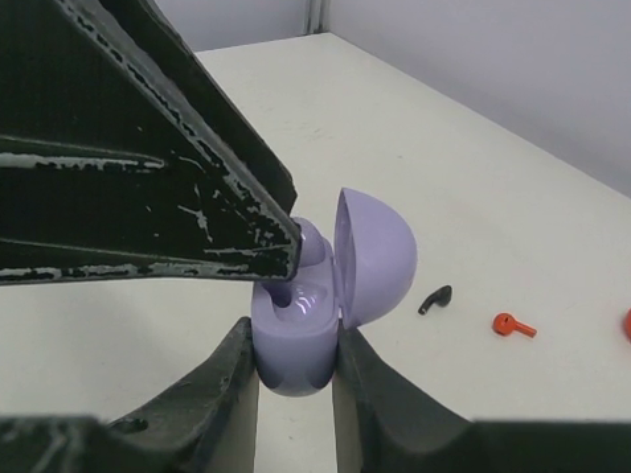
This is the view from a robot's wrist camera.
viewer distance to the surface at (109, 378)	316 mm.
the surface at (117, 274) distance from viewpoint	106 mm.
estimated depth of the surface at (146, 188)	104 mm.
